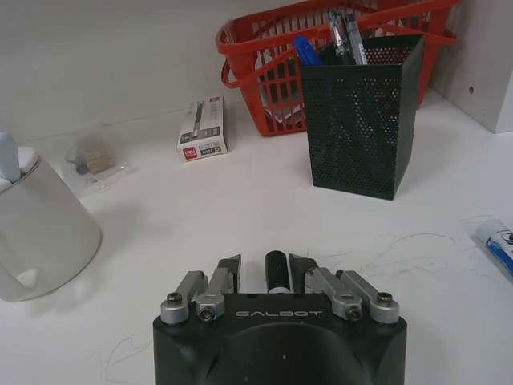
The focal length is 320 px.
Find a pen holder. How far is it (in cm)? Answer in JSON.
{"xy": [361, 107], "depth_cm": 21.9}
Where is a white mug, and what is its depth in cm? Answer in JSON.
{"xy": [50, 237], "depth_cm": 23.7}
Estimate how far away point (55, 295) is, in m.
0.246
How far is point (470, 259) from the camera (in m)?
0.198
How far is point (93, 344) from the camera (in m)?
0.205
